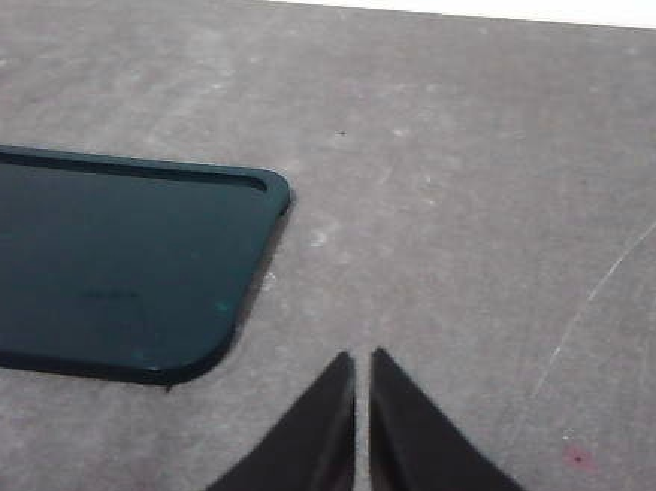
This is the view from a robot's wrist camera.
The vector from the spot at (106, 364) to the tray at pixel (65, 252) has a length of 9 centimeters.
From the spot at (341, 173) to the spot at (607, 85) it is 26 centimeters.
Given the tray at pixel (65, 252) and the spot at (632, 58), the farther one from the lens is the spot at (632, 58).
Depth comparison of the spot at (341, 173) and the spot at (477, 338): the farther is the spot at (341, 173).
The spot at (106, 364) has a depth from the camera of 28 centimeters.
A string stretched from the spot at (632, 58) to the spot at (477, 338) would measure 41 centimeters.
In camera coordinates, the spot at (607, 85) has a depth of 53 centimeters.
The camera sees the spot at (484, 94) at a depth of 52 centimeters.
